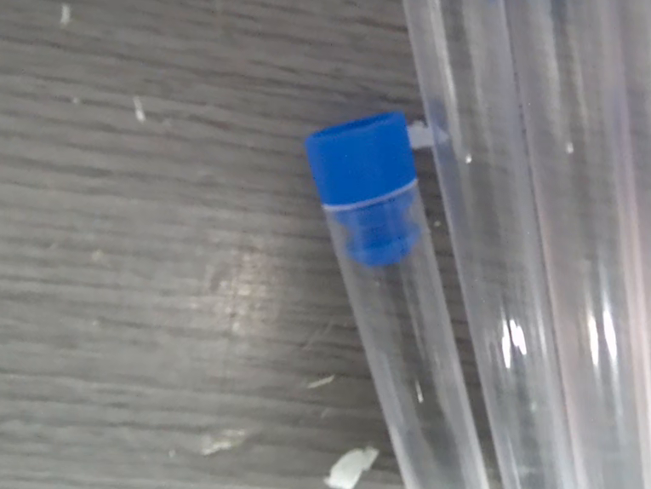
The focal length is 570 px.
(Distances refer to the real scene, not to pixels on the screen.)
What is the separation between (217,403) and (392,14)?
0.236ft

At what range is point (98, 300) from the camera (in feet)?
0.35

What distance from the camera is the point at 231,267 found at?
0.340 feet

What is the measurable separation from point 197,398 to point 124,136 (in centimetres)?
4.5

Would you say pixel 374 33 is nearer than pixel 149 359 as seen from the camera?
Yes

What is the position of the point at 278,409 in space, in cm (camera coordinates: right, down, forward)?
(-0.7, 2.8, 11.1)

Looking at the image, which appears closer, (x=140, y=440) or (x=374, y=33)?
(x=374, y=33)

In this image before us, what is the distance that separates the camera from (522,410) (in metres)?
0.10

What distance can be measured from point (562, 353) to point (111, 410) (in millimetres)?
83

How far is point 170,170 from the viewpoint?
0.327ft

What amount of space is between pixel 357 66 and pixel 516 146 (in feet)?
0.09

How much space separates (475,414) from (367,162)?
5.2cm

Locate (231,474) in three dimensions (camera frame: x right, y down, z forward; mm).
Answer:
(-16, 41, 117)

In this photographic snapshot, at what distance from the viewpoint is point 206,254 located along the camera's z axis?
0.339 feet

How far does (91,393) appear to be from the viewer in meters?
0.11

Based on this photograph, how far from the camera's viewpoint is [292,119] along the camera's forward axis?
0.10 metres

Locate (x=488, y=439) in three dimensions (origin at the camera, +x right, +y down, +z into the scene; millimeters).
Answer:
(32, 36, 109)

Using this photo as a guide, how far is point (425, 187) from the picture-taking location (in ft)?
0.31

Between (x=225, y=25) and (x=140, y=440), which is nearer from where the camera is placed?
(x=225, y=25)

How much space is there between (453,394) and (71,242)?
0.07 meters

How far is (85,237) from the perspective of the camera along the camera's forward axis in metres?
0.10
